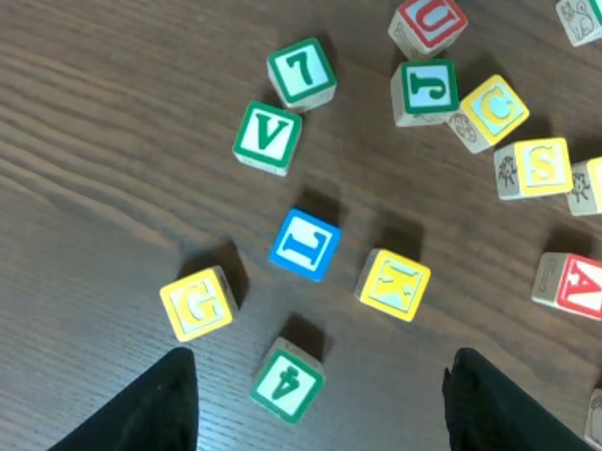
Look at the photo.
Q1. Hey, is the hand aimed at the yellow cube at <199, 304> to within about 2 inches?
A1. No

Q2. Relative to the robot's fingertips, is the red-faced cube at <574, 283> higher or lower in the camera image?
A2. Higher

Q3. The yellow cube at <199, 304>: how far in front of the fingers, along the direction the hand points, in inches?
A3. 5.6 inches

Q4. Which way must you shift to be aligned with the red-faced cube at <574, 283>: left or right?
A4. Right

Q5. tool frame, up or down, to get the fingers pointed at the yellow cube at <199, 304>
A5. Down

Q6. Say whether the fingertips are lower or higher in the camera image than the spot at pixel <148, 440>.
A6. Higher

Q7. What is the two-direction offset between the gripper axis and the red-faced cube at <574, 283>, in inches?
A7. 5.4 inches to the right; 3.6 inches down

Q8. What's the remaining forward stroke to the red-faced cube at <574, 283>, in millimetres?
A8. 157 millimetres

